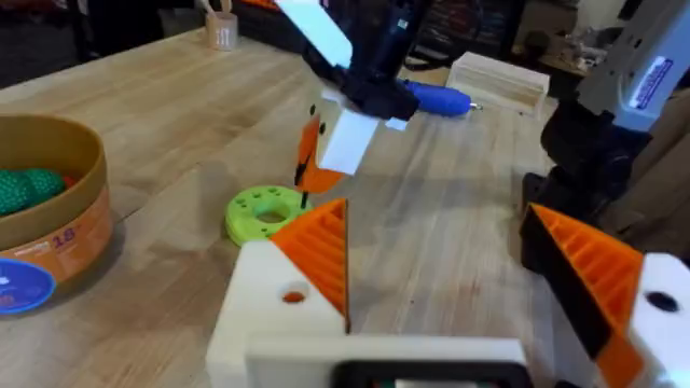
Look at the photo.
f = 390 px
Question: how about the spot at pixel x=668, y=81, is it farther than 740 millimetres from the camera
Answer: Nope.

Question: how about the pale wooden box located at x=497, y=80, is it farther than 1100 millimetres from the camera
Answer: Nope.

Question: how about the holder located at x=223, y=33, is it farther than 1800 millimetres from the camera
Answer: Nope.

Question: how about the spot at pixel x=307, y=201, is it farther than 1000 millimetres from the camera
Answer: Nope.

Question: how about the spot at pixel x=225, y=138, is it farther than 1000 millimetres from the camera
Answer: Nope.

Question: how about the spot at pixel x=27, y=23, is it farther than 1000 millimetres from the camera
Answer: Yep.

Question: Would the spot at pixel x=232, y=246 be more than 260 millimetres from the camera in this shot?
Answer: Yep.

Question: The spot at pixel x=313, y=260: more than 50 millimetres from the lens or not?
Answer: Yep.

